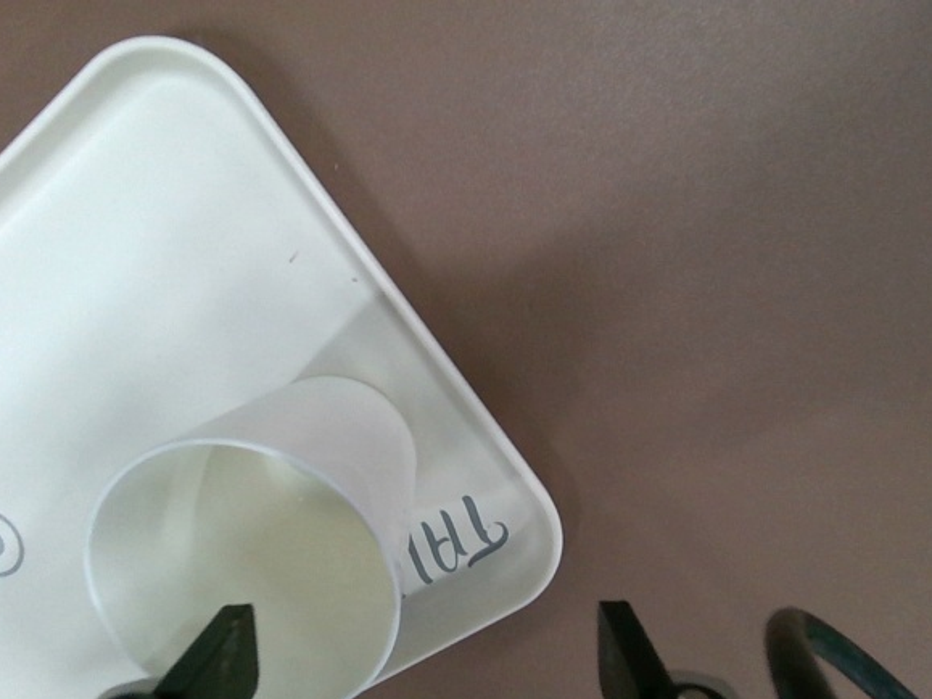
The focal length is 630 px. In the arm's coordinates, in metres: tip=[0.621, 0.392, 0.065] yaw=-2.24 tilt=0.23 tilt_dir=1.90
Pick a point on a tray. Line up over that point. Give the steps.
Tray: at (153, 264)
Going straight down, the gripper lands at: (457, 503)
Offset right in the image ≈ -0.101 m
Offset up in the image ≈ 0.084 m
Image right, in the arm's axes = (cos(yaw), sin(yaw)) = (cos(-2.24), sin(-2.24)) = (-0.620, -0.784)
Image up, in the arm's axes = (-sin(yaw), cos(yaw)) = (0.784, -0.620)
Move = offset right * image right + offset up * image up = -0.101 * (-0.620, -0.784) + 0.084 * (0.784, -0.620) = (0.128, 0.027) m
Target = tip + move = (0.621, 0.392) + (0.128, 0.027) = (0.749, 0.419) m
Length of the move = sqrt(0.128^2 + 0.027^2) = 0.131 m
Lined up to begin with (within 0.02 m)? 0.131 >= 0.02, so no
